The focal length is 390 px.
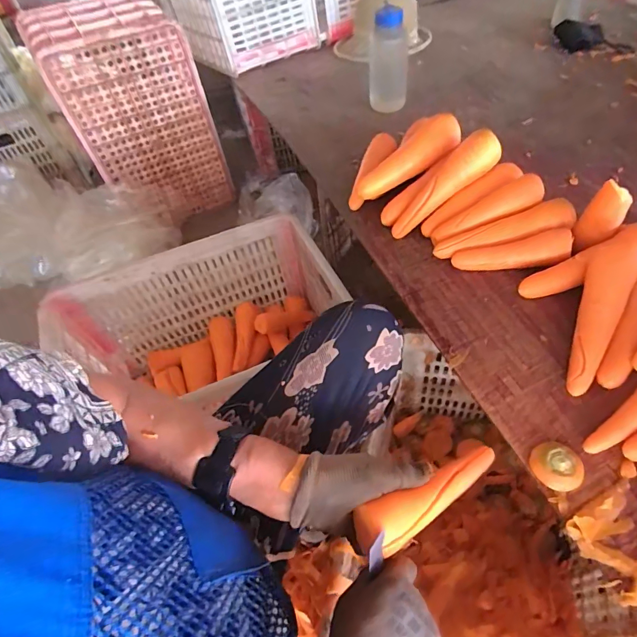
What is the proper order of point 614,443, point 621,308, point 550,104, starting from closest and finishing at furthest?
point 614,443 → point 621,308 → point 550,104

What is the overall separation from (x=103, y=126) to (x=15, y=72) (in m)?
0.414

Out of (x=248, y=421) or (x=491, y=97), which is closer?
(x=248, y=421)

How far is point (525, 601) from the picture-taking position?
0.508 meters

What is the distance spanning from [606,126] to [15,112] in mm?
1567

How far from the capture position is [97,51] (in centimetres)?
101.6

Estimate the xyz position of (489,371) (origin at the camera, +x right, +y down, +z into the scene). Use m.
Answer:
(0.226, 0.072, 0.490)

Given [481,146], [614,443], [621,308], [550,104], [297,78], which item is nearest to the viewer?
[614,443]

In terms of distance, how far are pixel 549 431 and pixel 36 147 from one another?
162.1cm

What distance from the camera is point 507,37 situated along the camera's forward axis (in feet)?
3.757

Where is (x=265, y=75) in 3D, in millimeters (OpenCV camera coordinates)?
(-135, -660, 1213)

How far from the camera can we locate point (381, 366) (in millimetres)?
454

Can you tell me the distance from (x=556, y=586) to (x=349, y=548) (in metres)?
0.373

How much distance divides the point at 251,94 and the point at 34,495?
1.122 metres

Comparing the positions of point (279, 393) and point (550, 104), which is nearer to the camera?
point (279, 393)

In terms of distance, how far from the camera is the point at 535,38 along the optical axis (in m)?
1.112

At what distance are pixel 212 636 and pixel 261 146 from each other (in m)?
1.375

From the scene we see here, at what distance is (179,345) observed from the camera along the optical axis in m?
0.975

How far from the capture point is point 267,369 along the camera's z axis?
472mm

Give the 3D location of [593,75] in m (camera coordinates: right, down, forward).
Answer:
(0.653, -0.560, 0.950)

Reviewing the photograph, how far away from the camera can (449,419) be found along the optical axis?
0.783 m

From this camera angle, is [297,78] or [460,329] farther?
[297,78]

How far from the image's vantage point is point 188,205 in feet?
4.228
